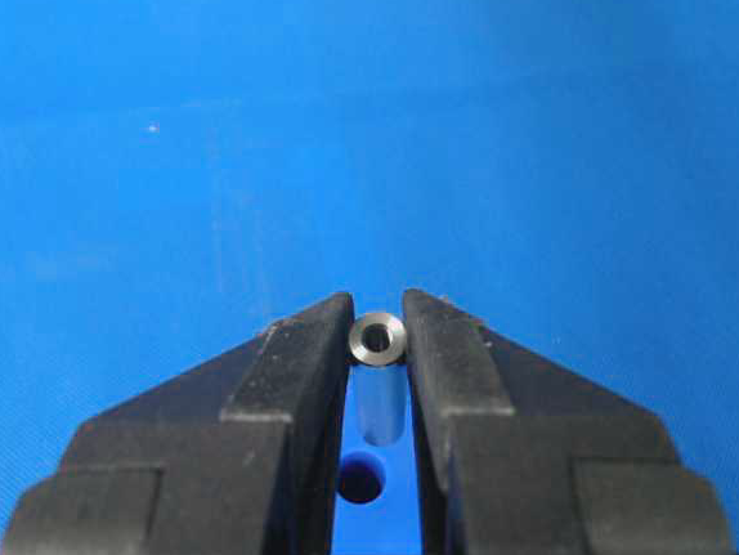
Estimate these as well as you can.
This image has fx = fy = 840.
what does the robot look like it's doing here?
Picking or inserting a metal cylinder

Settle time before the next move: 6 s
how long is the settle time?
6 s

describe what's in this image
Two dark gripper fingers are on either side of a small silver metal cylinder with a hole in its end, above a bright blue surface with a dark round hole in it.

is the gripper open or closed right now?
Mostly closed, with a narrow gap

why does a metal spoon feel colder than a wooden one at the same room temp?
Metal conducts heat away from your hand faster than wood does.

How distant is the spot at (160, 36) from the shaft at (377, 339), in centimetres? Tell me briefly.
Close to 24.4 cm.

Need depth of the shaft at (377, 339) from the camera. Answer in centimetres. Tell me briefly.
The shaft at (377, 339) sits about 15.5 cm away.

